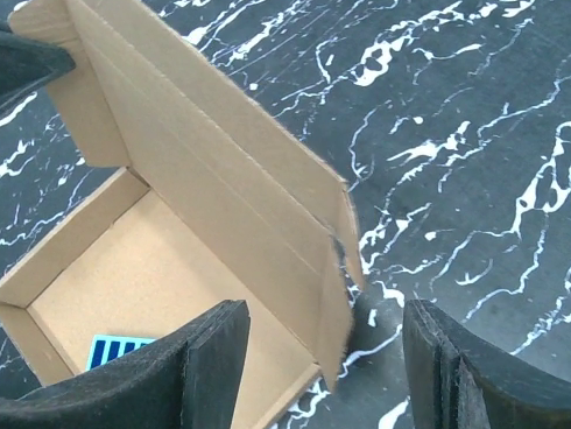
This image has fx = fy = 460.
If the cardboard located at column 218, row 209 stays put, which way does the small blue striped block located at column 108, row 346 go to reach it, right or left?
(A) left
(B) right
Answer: B
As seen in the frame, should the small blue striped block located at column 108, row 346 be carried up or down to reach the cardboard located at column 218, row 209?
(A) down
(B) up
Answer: B
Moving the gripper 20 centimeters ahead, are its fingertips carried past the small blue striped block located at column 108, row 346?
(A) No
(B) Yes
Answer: B
